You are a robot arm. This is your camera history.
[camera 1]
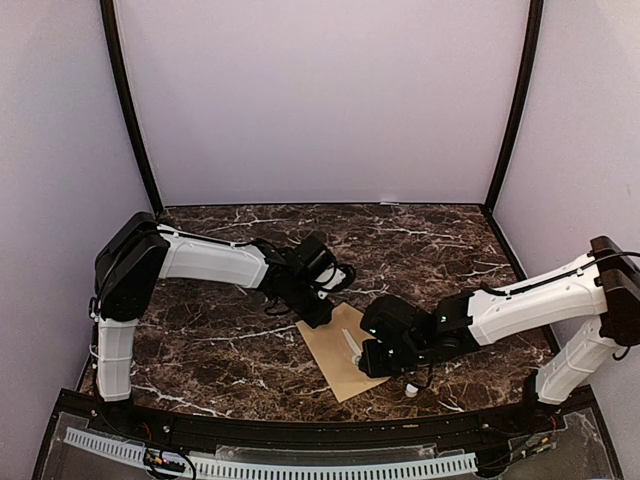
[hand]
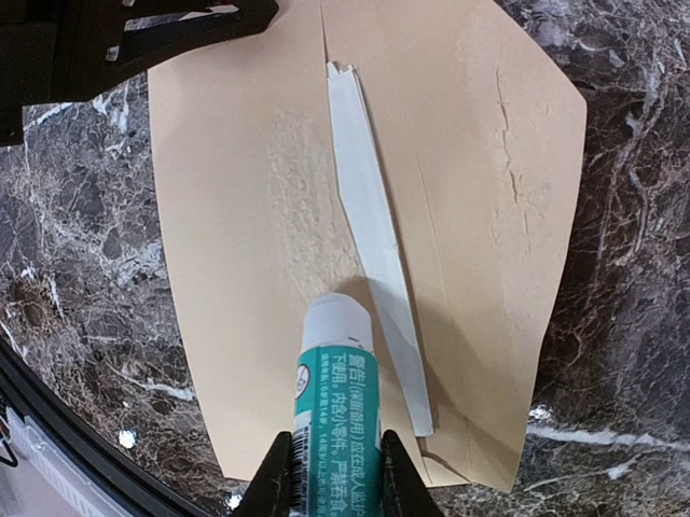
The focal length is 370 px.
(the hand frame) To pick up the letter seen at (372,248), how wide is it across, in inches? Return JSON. {"result_in": 0.5}
